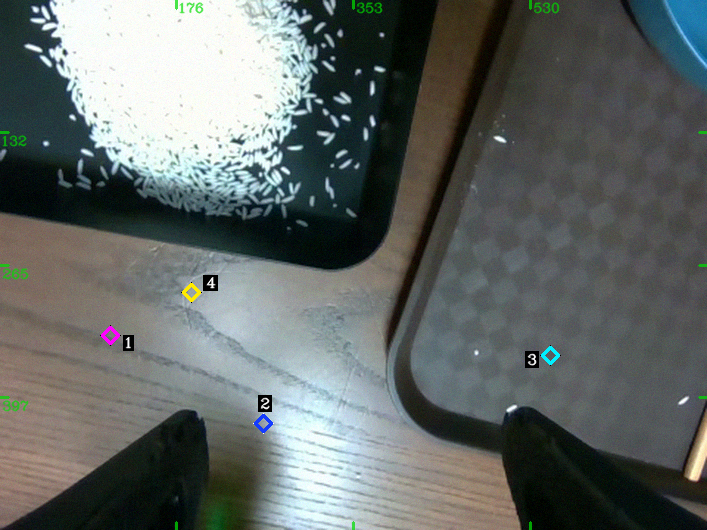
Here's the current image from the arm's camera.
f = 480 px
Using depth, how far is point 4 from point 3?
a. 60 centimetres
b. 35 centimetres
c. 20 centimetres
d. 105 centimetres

c

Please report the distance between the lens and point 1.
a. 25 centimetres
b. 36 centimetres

a

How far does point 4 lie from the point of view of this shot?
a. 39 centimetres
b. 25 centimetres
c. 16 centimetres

b

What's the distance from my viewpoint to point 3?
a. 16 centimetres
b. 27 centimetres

b

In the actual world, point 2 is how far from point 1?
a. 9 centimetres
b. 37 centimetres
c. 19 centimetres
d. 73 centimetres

a

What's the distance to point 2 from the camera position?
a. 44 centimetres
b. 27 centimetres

b

